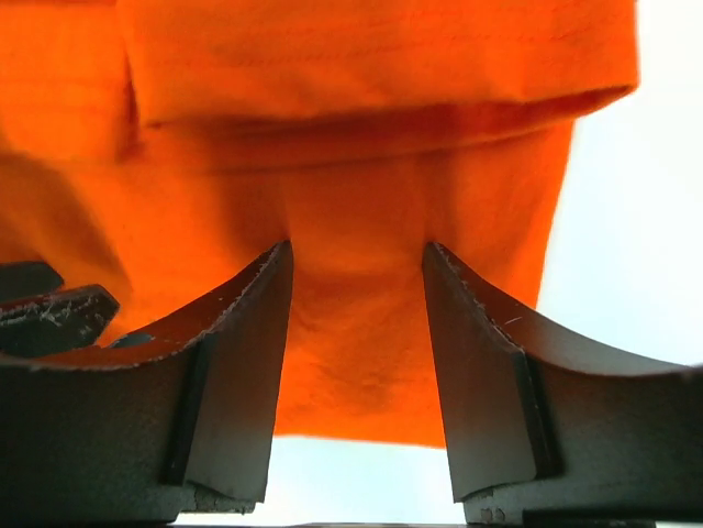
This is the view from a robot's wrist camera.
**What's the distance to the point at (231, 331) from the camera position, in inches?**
Around 3.2 in

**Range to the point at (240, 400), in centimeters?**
Around 8.9 cm

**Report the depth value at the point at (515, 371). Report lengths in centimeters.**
Around 6.5 cm

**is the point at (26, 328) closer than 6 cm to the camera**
No

